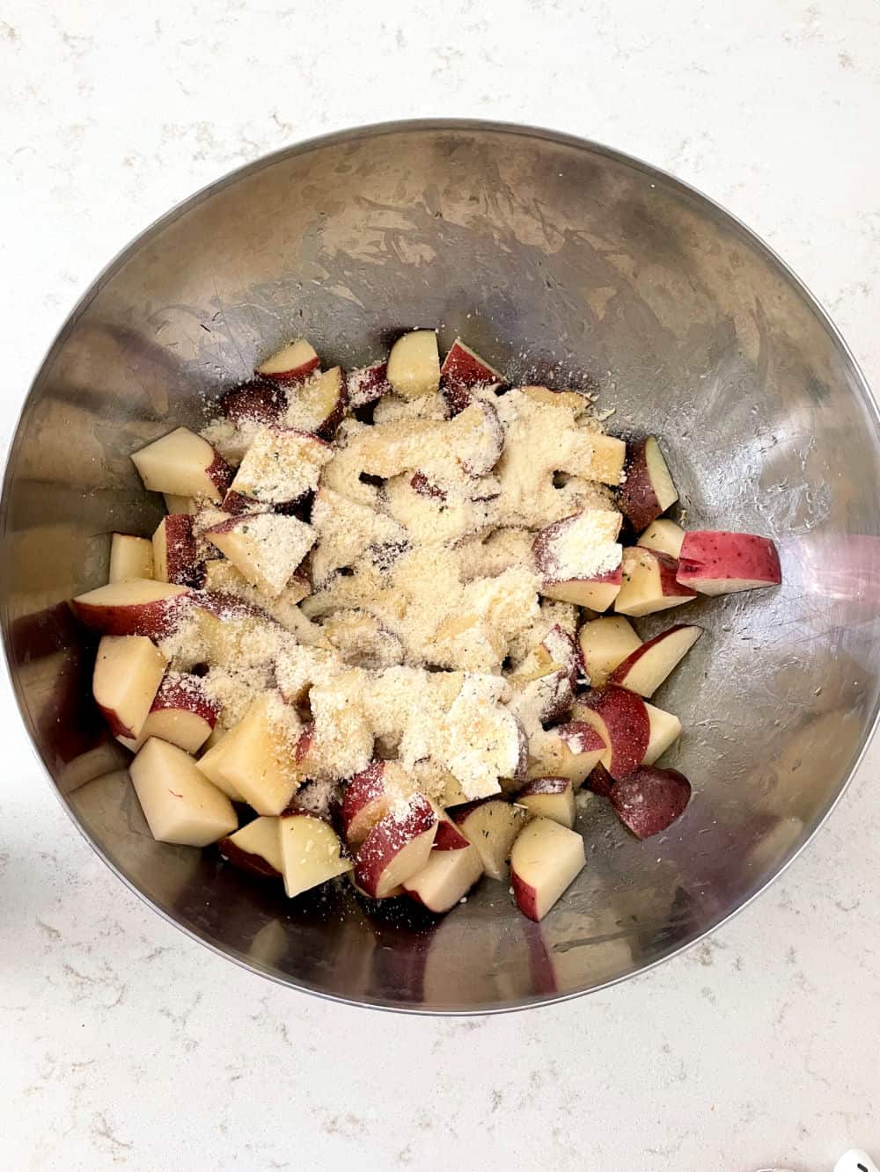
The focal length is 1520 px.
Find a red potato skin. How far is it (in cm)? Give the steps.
Pixel: (133, 616)
Endpoints: (79, 619), (190, 604)
Span in the image = sqrt((190 - 79)^2 + (619 - 604)^2) = 112 px
Real span: about 3.7 cm
Distance from the camera = focal length * real span / span in the image = 1520 * 3.7 / 112 = 50.2 cm
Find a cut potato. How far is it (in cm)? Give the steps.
Pixel: (259, 757)
Endpoints: (245, 801), (277, 695)
Span in the image = sqrt((277 - 245)^2 + (801 - 695)^2) = 111 px
Real span: about 3.6 cm
Distance from the camera = focal length * real span / span in the image = 1520 * 3.6 / 111 = 49.3 cm
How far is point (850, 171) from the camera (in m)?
0.590
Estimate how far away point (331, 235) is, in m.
0.540
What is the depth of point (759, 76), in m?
0.595
